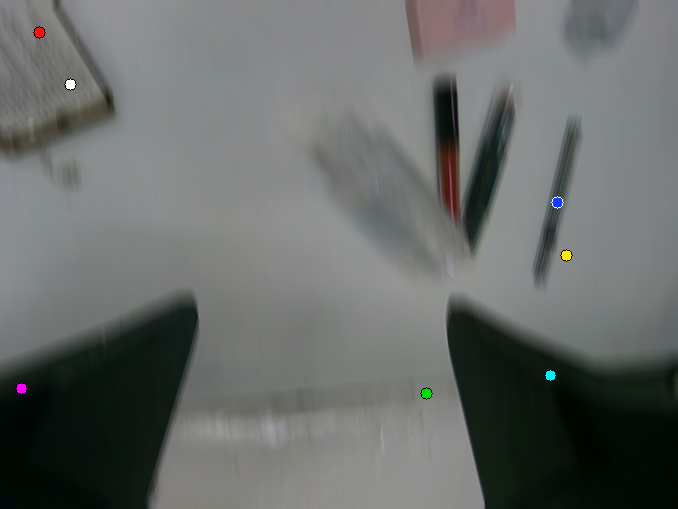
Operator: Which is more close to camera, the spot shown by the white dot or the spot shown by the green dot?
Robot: the spot shown by the white dot
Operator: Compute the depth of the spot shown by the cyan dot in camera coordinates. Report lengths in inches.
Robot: 3.2 in
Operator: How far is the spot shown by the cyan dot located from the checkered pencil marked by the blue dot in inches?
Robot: 11.7 in
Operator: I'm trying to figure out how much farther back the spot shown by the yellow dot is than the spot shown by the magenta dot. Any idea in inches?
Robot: 11.7 in
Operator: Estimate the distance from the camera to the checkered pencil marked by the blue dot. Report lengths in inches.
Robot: 13.1 in
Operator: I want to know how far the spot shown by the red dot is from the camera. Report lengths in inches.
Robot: 6.5 in
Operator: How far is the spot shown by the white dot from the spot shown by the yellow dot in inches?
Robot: 14.9 in
